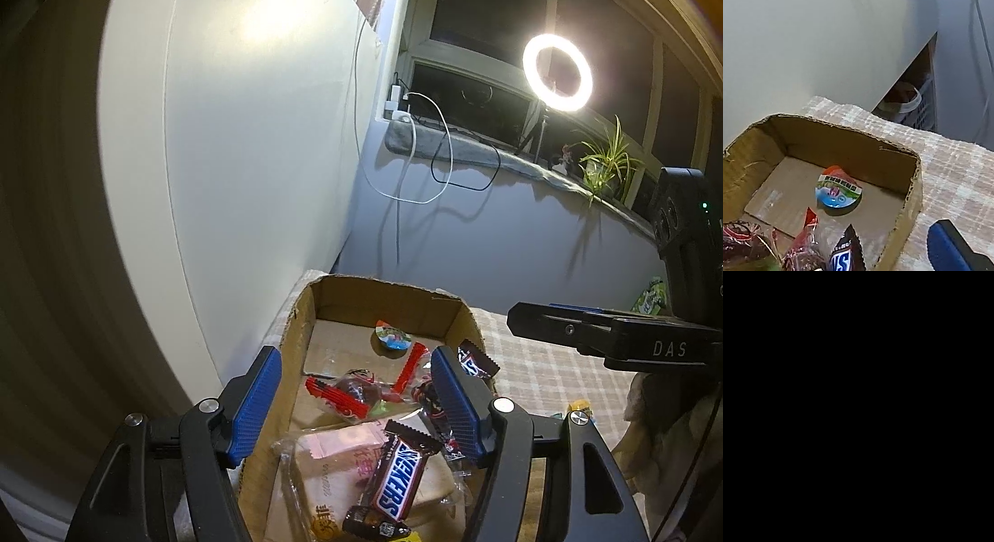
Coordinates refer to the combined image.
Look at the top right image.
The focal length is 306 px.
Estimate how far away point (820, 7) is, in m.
0.37
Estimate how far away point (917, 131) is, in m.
0.30
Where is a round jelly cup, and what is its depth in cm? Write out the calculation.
Pixel: (837, 193)
Opposite edges: (818, 177), (854, 209)
Apparent size = sqrt((854 - 818)**2 + (209 - 177)**2) = 48 px
Physical size ~ 4.2 cm
Distance = focal length * physical size / apparent size = 306 * 4.2 / 48 = 26.8 cm
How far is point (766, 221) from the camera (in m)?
0.28
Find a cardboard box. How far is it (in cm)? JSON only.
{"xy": [908, 208], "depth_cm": 19.6}
